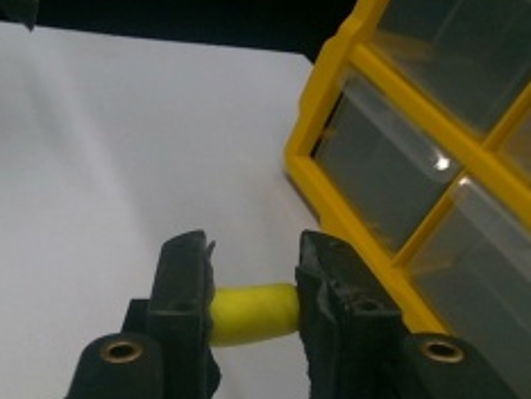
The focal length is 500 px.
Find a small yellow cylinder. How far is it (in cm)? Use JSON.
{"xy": [253, 313], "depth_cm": 9.2}
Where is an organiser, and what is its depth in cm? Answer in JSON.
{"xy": [504, 182], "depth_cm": 25.1}
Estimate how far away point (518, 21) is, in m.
0.241
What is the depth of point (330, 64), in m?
0.349
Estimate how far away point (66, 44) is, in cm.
46.4
